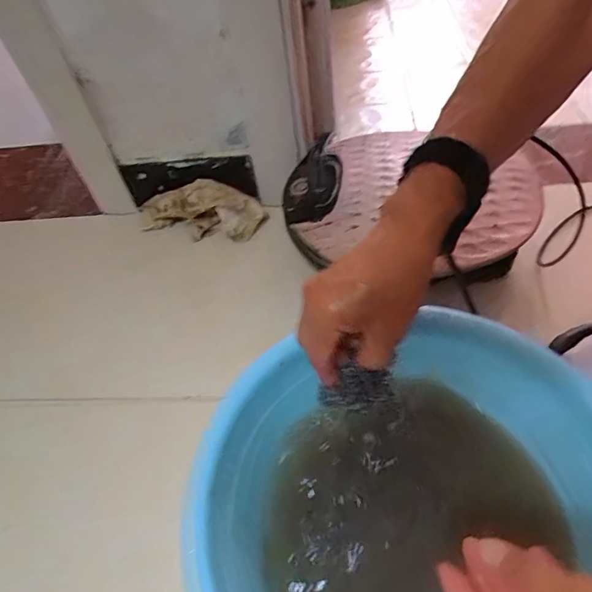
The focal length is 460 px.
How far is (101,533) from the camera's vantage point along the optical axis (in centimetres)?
47.2

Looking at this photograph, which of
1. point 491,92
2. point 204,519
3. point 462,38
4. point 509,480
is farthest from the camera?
point 462,38

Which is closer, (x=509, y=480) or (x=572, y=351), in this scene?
(x=509, y=480)

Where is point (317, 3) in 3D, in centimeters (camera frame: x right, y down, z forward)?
(3.0, -41.5, 64.7)

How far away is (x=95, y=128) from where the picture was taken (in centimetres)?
63.7

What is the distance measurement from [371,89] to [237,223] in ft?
1.639

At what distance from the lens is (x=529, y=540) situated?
0.373m

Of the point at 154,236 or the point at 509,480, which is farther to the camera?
the point at 154,236

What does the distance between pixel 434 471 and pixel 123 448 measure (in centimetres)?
33.9

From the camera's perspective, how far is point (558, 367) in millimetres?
411

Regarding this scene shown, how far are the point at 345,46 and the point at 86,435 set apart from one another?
923mm

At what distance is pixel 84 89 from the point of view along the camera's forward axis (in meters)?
0.591

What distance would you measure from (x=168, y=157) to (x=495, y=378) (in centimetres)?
51.5

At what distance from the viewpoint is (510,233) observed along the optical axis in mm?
515

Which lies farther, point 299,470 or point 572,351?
point 572,351

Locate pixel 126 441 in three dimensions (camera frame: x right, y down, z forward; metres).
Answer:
(-0.194, 0.167, 0.523)

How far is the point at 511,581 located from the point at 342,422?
20.9 cm

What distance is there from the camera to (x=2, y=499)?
50.0cm

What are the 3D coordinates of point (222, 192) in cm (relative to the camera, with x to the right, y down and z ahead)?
(-10.6, -15.0, 66.2)

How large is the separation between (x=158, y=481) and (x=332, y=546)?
0.689 feet

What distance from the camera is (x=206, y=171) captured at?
0.661 meters

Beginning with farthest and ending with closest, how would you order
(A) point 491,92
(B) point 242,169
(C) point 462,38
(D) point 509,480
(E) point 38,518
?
(C) point 462,38 → (B) point 242,169 → (E) point 38,518 → (D) point 509,480 → (A) point 491,92

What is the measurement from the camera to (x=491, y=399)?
1.367 feet
